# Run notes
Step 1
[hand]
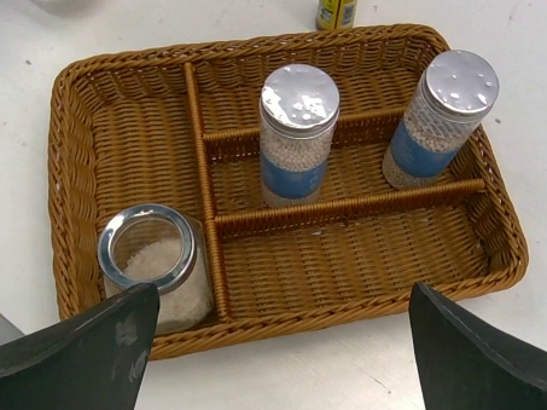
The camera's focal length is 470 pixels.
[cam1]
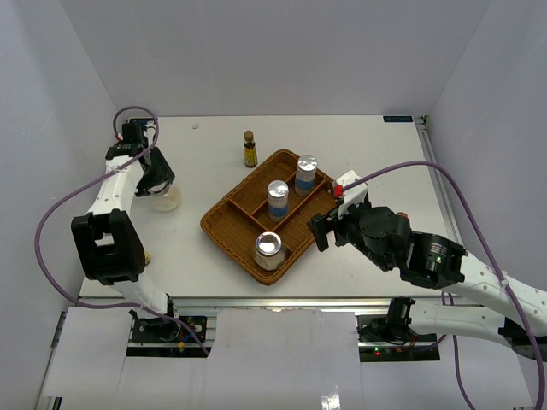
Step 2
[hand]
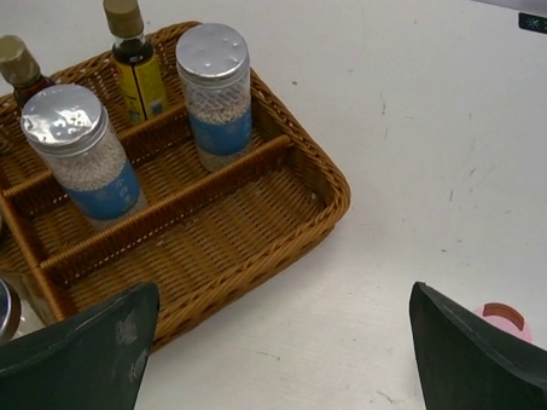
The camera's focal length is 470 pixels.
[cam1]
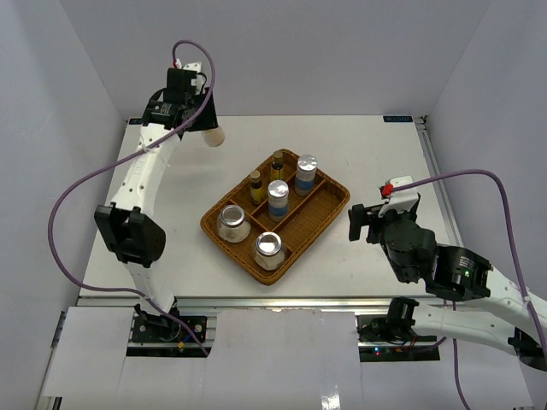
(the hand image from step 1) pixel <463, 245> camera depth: 0.461 m
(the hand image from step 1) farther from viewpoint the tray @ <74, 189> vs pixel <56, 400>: the tray @ <74, 189>
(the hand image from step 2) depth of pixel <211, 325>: 0.437 m
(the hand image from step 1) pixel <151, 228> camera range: 0.355 m
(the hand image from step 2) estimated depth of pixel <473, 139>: 0.547 m
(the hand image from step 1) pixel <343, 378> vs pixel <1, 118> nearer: pixel <343, 378>
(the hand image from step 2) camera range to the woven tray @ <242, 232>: 0.476 m
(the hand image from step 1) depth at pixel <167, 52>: 0.480 m
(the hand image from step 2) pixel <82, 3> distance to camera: 0.647 m
